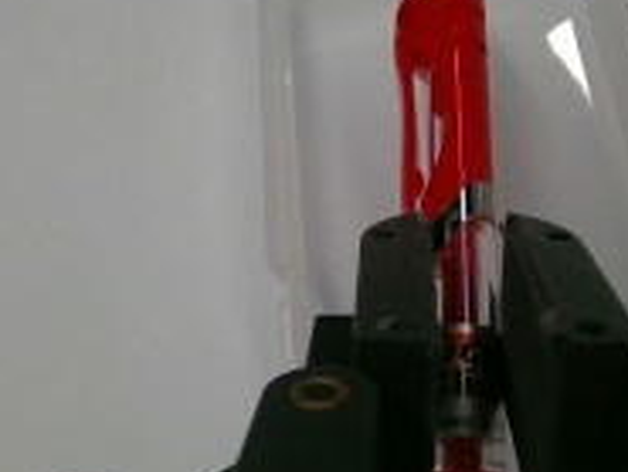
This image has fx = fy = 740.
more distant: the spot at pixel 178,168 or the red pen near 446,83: the spot at pixel 178,168
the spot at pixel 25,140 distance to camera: 17 centimetres
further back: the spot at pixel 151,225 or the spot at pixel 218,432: the spot at pixel 151,225
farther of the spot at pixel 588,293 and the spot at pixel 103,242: the spot at pixel 103,242
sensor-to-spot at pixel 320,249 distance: 15 centimetres
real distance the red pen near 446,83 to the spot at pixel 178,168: 7 centimetres
